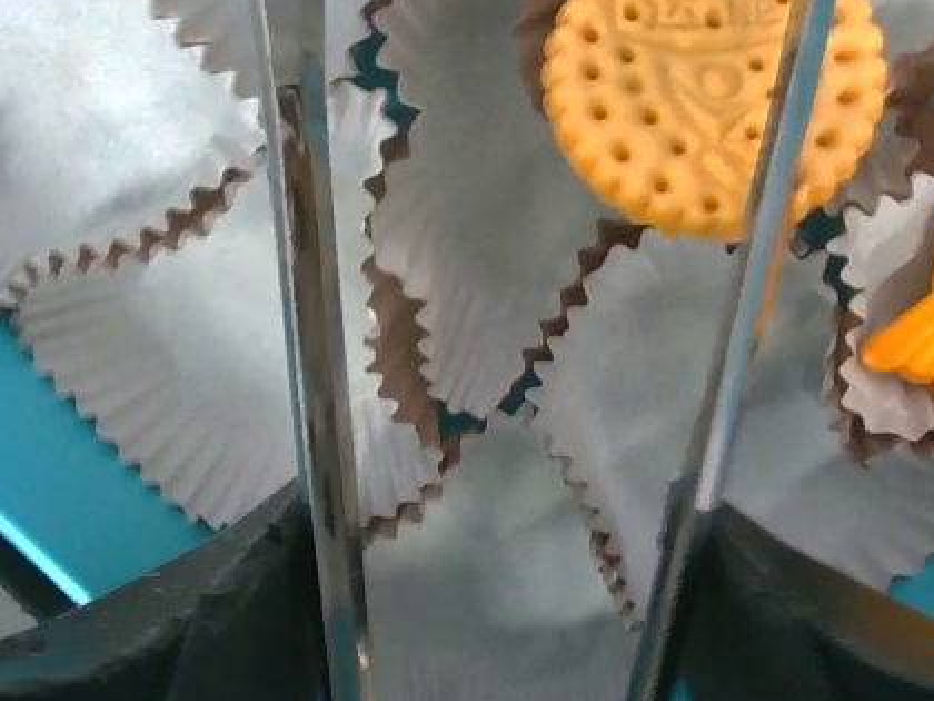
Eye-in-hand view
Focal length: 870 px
> Suppose the image is cut down the middle and the two halves trade places. Would the orange cookie located at column 663, row 43 then sit in the right-hand half?
A: no B: yes
A
> Sliding a ruler held flat across the picture from its bottom edge upward, which of the orange cookie located at column 663, row 43 or the thin shiny metal strip located at column 768, row 194 does the ruler reach first?
A: the thin shiny metal strip B: the orange cookie
A
